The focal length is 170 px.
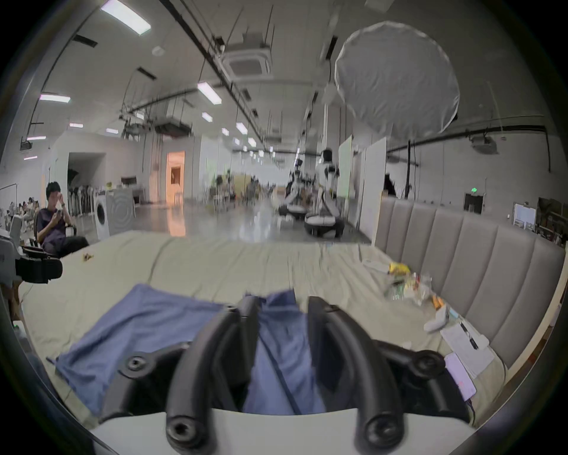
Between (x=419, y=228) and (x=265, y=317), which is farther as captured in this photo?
(x=419, y=228)

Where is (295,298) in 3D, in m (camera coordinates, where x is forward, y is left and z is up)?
(0.495, -0.034, -0.220)

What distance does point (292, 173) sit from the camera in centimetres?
393.0

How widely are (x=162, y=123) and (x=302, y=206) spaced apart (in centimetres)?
639.5

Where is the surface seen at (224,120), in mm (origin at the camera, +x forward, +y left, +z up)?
(6335, 2723, 4894)

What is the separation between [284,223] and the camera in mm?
3508

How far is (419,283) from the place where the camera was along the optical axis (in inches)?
19.08

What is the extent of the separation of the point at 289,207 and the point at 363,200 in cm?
175.1

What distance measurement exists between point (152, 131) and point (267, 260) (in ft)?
28.116

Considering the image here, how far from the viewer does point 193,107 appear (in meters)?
5.540

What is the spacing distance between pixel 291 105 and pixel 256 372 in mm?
8147

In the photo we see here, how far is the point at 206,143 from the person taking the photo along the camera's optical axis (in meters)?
6.277

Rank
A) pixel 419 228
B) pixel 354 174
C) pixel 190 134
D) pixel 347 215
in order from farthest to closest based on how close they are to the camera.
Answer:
pixel 190 134, pixel 347 215, pixel 354 174, pixel 419 228

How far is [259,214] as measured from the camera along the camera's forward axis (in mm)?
4996

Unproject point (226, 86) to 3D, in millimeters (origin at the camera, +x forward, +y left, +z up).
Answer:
(3375, 1588, 3868)

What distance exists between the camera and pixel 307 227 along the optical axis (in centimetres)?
305.0

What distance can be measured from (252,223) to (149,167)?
19.766 ft

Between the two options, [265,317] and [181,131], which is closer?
[265,317]

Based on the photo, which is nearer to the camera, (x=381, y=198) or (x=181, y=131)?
(x=381, y=198)

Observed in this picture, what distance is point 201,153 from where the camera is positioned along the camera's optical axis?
6.170 metres

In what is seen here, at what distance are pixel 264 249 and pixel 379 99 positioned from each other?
1.226m

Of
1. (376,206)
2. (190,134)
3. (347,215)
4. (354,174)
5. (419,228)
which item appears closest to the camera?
(419,228)

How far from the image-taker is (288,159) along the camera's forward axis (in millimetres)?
7306
